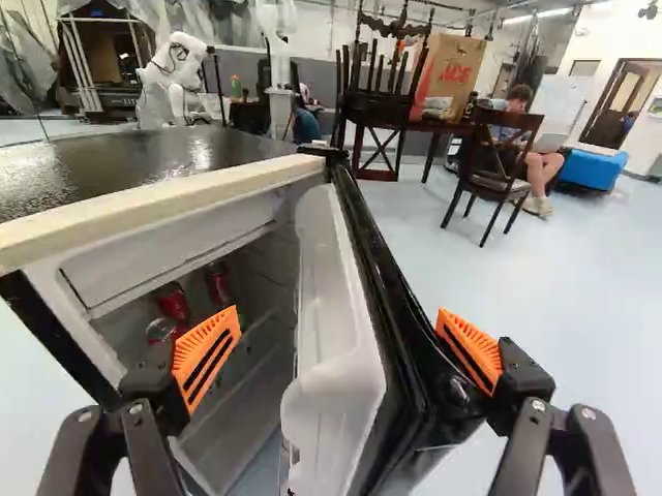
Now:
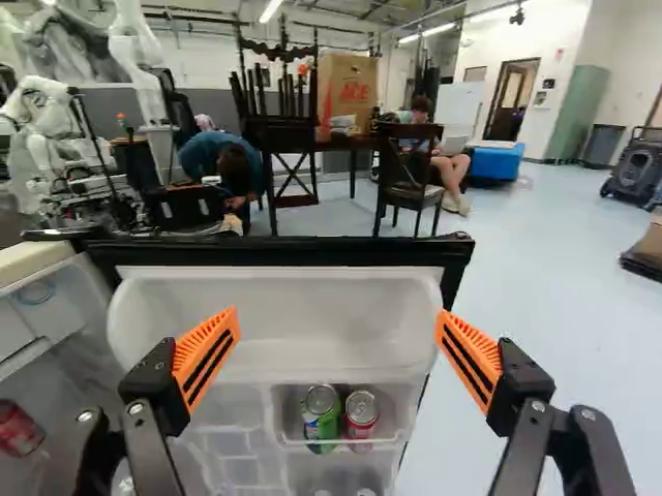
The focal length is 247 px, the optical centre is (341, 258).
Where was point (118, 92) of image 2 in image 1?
[235, 55]
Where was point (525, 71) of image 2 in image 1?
[645, 73]
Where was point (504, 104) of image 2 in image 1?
[612, 106]
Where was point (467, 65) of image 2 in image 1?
[576, 57]
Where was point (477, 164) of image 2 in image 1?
[569, 167]
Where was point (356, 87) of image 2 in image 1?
[458, 69]
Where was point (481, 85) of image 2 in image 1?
[589, 81]
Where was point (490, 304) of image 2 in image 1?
[558, 305]
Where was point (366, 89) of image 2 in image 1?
[468, 72]
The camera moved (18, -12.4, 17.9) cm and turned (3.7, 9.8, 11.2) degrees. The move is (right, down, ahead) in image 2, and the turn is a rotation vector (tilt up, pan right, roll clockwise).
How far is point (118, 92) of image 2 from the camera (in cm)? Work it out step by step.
In image 1: (235, 55)
Lens distortion: too large to triangulate
Depth ~ 249.4 cm
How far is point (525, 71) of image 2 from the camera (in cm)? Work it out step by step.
In image 1: (645, 73)
Lens distortion: too large to triangulate
Depth ~ 506.4 cm
